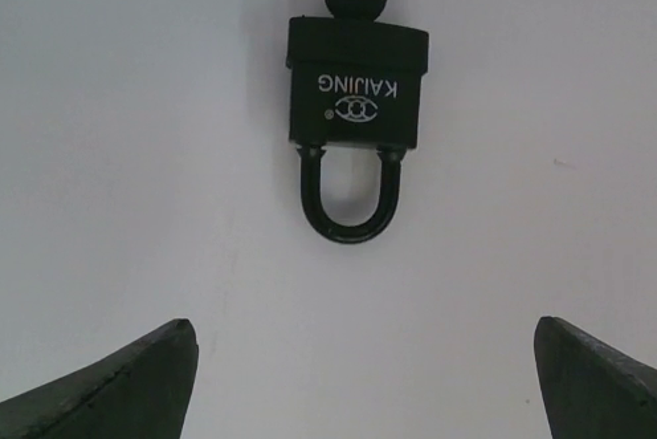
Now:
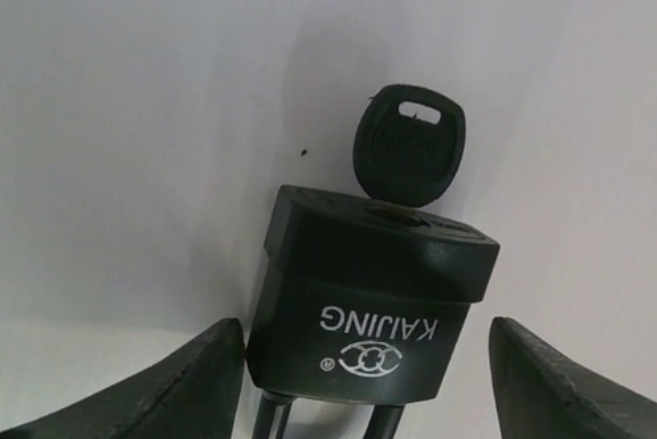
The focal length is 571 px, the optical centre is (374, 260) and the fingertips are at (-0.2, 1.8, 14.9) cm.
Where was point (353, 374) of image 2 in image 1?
[347, 120]
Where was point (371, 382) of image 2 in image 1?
[362, 128]
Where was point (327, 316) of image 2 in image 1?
[322, 82]
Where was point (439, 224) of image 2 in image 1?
[386, 25]
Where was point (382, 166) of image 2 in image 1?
out of view
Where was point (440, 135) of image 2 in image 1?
out of view
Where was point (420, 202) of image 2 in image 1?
[371, 15]
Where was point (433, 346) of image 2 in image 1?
[400, 104]
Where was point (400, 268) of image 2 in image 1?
[362, 47]
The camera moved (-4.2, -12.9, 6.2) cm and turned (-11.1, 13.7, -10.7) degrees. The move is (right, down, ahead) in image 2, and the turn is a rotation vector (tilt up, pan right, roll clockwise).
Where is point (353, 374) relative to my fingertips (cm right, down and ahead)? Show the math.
In image 1: (347, 120)
Lens distortion: small
Without the rotation = (347, 120) rotated by (11.1, -13.7, 10.7) degrees = (240, -29)
Disparity in y = -29 − 374 = -403 px
Pixels from centre = -29 − 260 = -289 px
Depth = (focal length × move down − pixels from centre × move ahead) ÷ disparity = (571 × (-12.9) − (-289) × 6.2) ÷ (-403) = (-7365.9 − (-1791.8)) ÷ (-403) = -5574.1 ÷ (-403) = 13.8 cm
Right of the camera = (x − centre x) × depth ÷ focal length = (353 − 374) × 13.8 ÷ 571 = -0.5 cm
Down from the camera = (y − centre y) × depth ÷ focal length = (374 − 260) × 13.8 ÷ 571 = 2.8 cm
Offset = (right, down, depth) − fingertips = (-0.5, 2.8, 13.8) − (-0.2, 1.8, 14.9) = (-0.3, 1.0, -1.1) cm
Between the fingers? yes
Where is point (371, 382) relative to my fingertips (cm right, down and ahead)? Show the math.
In image 1: (362, 128)
Lens distortion: small
Without the rotation = (362, 128) rotated by (11.1, -13.7, 10.7) degrees = (256, -15)
Disparity in y = -15 − 382 = -397 px
Pixels from centre = -15 − 260 = -275 px
Depth = (focal length × move down − pixels from centre × move ahead) ÷ disparity = (571 × (-12.9) − (-275) × 6.2) ÷ (-397) = (-7365.9 − (-1705)) ÷ (-397) = -5660.9 ÷ (-397) = 14.3 cm
Right of the camera = (x − centre x) × depth ÷ focal length = (371 − 374) × 14.3 ÷ 571 = -0.1 cm
Down from the camera = (y − centre y) × depth ÷ focal length = (382 − 260) × 14.3 ÷ 571 = 3.1 cm
Offset = (right, down, depth) − fingertips = (-0.1, 3.1, 14.3) − (-0.2, 1.8, 14.9) = (0.1, 1.3, -0.6) cm
Between the fingers? yes
